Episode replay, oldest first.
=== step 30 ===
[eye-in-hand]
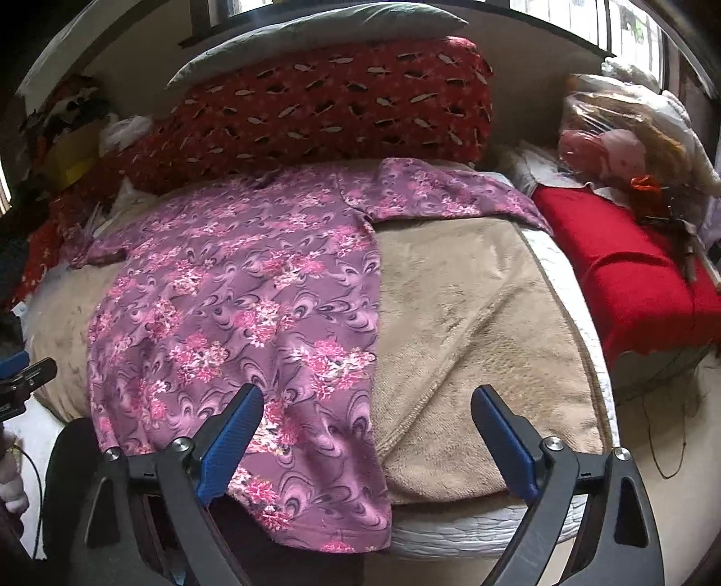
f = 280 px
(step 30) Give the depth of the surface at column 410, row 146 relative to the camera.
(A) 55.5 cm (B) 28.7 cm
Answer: A
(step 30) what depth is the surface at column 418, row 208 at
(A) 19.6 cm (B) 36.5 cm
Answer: B
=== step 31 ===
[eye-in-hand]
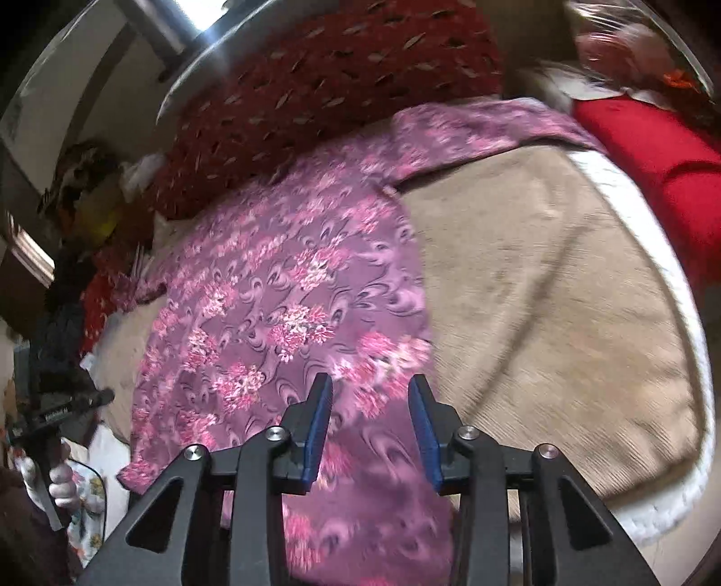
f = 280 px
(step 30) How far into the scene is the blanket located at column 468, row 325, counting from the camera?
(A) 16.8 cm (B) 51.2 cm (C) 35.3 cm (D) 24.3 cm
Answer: D
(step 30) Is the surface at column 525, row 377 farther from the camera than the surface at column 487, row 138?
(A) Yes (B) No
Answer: B
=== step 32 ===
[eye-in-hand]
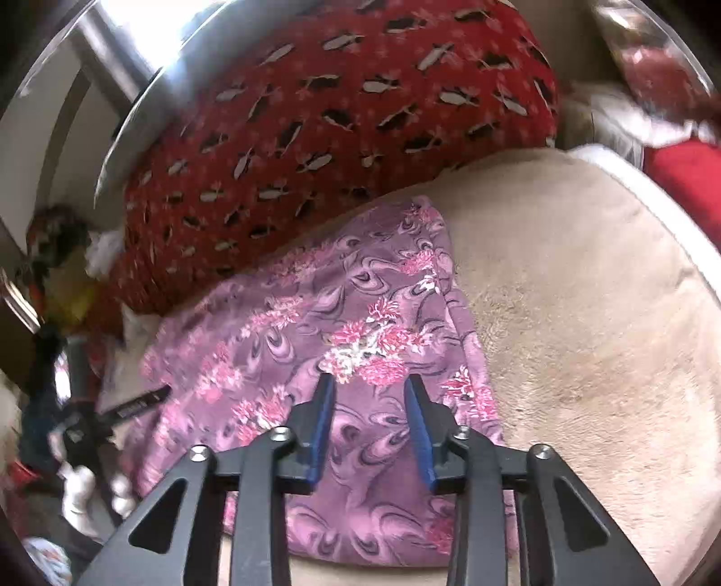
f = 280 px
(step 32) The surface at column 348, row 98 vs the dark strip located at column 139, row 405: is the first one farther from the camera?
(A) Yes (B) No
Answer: A
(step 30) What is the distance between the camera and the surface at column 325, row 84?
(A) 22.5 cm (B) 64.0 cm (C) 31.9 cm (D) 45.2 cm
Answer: D
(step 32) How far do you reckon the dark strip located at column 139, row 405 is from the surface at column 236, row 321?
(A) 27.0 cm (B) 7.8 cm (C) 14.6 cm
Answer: C
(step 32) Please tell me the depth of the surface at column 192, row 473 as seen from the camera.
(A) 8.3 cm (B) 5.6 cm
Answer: B
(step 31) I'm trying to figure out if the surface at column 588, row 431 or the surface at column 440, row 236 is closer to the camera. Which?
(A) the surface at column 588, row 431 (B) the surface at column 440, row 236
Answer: A
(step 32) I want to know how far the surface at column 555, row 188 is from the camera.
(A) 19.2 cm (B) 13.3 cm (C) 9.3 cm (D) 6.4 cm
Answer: A
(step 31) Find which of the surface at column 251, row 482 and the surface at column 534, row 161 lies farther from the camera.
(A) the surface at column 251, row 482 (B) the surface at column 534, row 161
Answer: B
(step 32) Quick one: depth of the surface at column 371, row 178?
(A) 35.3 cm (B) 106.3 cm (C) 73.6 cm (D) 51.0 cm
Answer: A
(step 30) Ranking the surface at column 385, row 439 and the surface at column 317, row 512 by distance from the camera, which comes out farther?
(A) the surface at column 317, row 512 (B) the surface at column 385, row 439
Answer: B
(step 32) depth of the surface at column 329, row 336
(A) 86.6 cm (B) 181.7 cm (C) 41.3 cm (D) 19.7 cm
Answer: D
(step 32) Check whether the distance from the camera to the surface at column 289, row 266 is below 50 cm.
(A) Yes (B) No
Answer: A
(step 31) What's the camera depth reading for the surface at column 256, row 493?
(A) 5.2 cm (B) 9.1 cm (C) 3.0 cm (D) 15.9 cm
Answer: A
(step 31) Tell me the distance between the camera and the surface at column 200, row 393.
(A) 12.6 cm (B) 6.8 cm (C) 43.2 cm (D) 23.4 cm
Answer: D
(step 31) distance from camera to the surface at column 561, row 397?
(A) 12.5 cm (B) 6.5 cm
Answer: A
